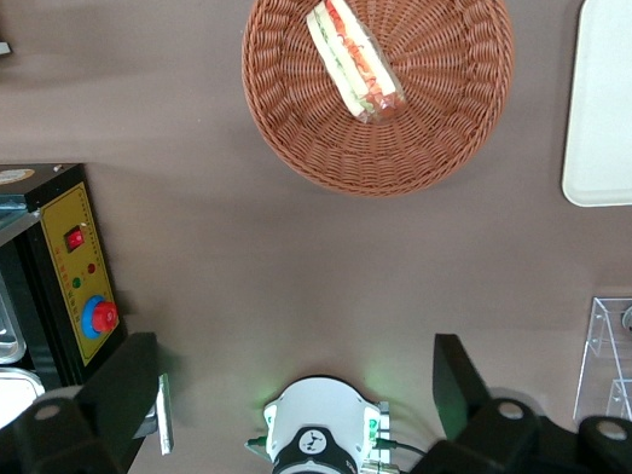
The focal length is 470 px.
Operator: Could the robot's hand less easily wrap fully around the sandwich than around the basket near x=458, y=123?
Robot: no
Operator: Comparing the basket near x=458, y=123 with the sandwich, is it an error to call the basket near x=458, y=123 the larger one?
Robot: no
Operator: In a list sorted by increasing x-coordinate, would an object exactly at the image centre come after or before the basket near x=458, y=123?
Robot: before
